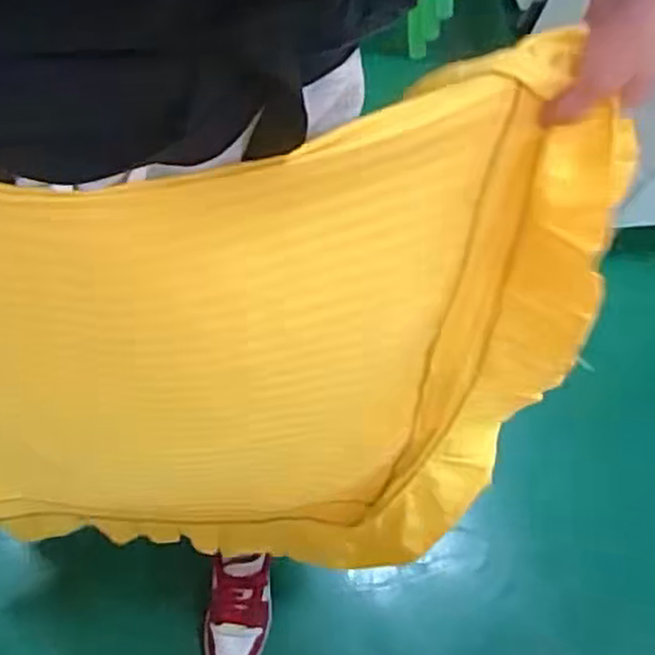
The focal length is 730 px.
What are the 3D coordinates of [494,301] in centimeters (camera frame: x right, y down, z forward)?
(14.1, -2.3, 66.5)

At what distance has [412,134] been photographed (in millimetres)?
525

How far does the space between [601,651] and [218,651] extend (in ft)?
2.10

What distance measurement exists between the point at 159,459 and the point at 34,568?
607 mm

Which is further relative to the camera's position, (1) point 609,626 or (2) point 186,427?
(1) point 609,626

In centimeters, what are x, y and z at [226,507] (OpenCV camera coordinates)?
(-12.4, 21.8, 87.7)

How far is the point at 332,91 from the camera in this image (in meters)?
0.46

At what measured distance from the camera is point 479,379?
29.35 inches

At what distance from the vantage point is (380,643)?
50.48 inches

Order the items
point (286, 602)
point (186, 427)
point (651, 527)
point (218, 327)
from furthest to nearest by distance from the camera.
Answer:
point (651, 527) > point (286, 602) > point (186, 427) > point (218, 327)

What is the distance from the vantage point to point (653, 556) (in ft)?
4.75

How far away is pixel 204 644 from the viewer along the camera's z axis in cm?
114.9

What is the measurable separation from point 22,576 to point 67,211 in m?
0.96

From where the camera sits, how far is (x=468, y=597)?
1340mm

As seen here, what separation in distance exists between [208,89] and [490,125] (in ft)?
0.77

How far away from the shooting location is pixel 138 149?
39.6cm

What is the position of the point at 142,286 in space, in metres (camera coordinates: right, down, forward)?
(-0.140, -0.031, 0.535)

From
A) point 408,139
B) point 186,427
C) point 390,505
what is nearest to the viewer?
point 408,139

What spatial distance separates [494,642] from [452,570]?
134mm

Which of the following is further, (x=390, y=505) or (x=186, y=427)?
(x=390, y=505)

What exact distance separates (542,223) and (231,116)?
284 mm

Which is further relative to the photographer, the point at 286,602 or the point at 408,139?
the point at 286,602

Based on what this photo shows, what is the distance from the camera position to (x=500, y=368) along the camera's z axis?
726 millimetres
